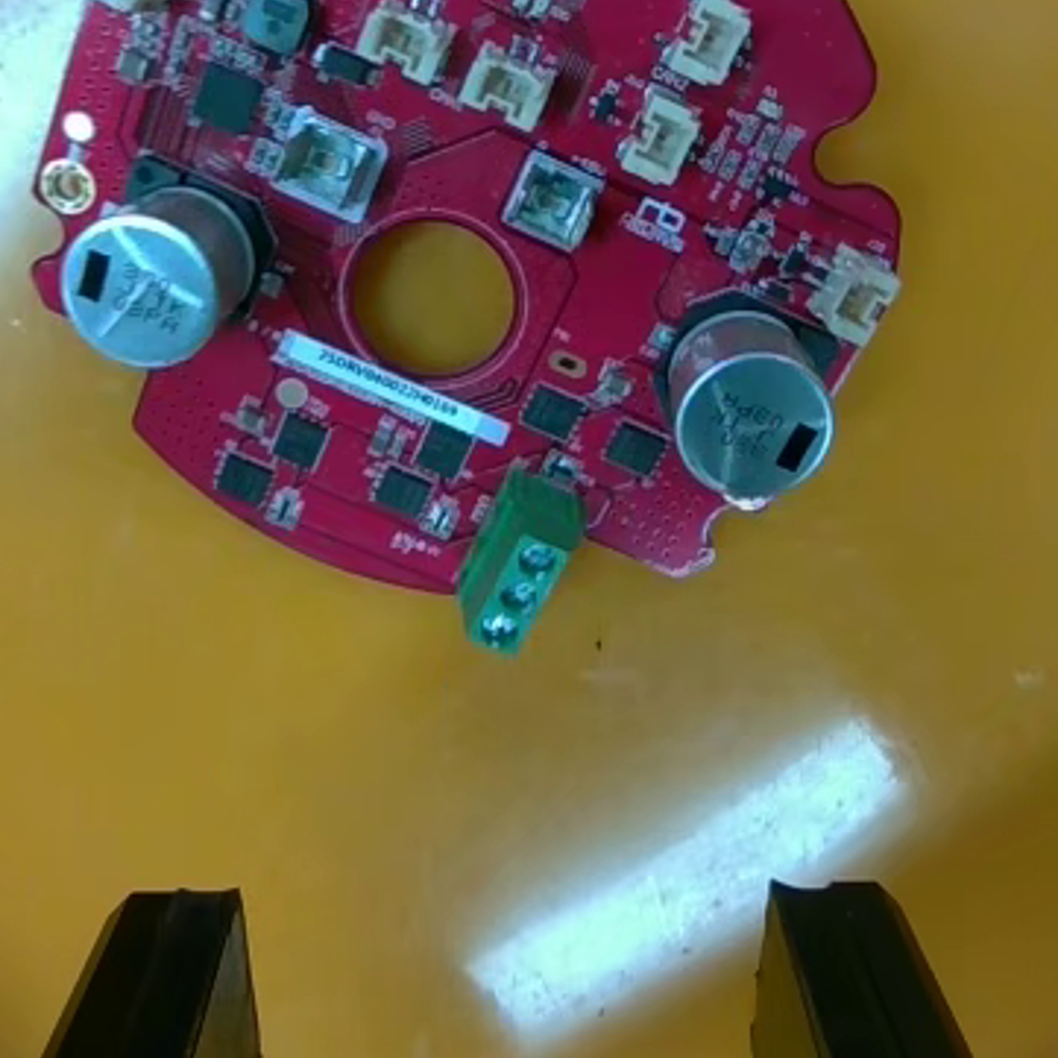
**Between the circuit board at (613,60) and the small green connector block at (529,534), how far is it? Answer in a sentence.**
The segment joining the small green connector block at (529,534) and the circuit board at (613,60) has a length of 5.0cm.

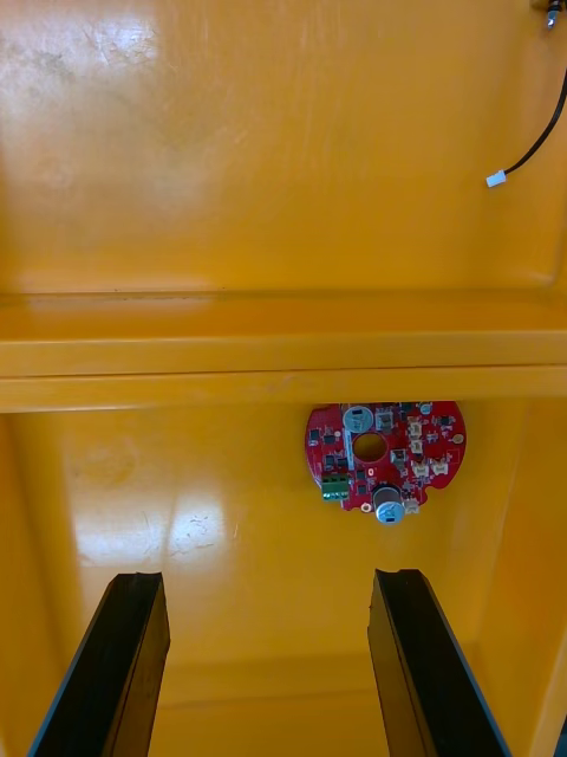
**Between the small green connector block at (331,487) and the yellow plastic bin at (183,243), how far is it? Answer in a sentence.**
The segment joining the yellow plastic bin at (183,243) and the small green connector block at (331,487) has a length of 15.7cm.

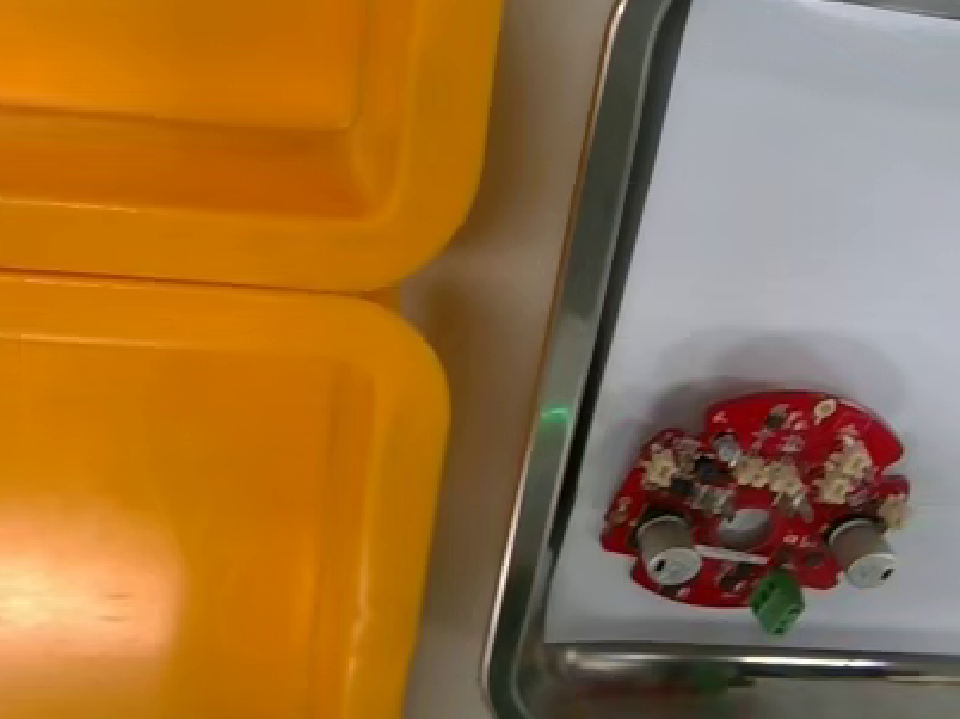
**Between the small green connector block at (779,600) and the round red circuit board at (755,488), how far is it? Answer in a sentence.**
The segment joining the round red circuit board at (755,488) and the small green connector block at (779,600) has a length of 4.2cm.

